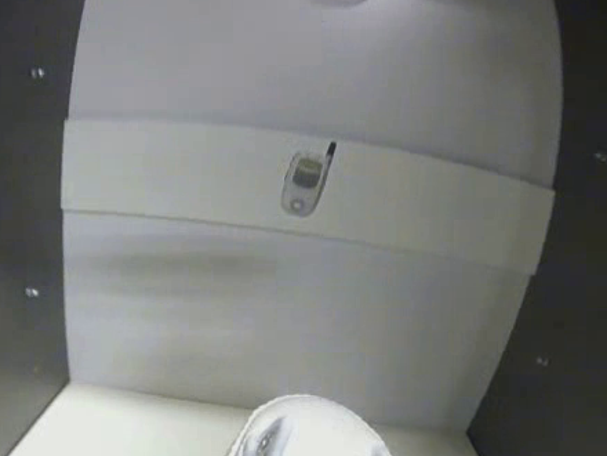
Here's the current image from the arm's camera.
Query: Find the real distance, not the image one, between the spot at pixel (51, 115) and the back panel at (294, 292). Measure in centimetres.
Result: 21.2 centimetres
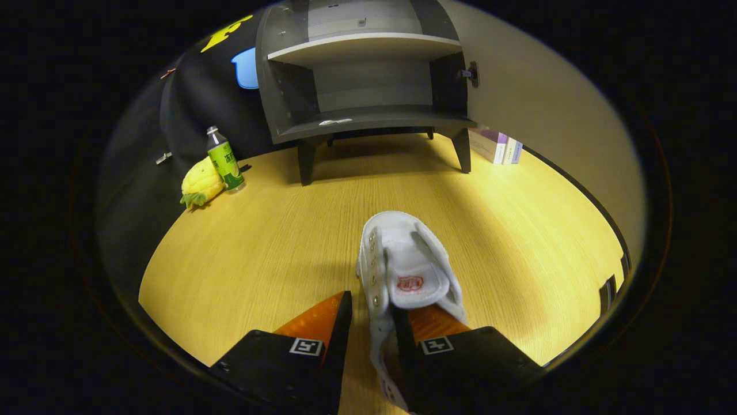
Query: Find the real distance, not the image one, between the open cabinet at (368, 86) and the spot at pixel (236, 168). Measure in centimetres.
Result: 42.4 centimetres
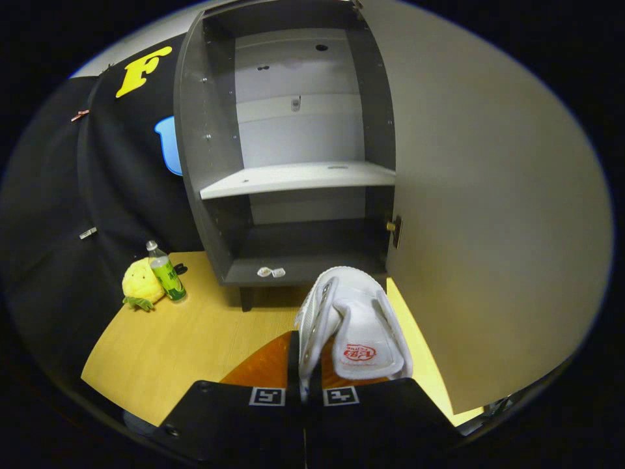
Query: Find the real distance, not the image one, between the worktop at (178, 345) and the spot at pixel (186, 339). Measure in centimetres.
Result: 3.0 centimetres
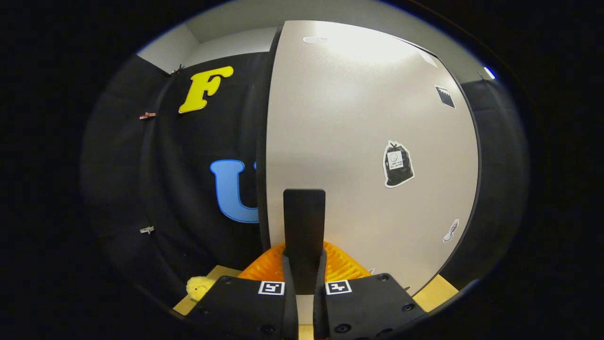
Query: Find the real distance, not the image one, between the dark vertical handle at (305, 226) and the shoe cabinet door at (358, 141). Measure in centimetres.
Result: 10.3 centimetres
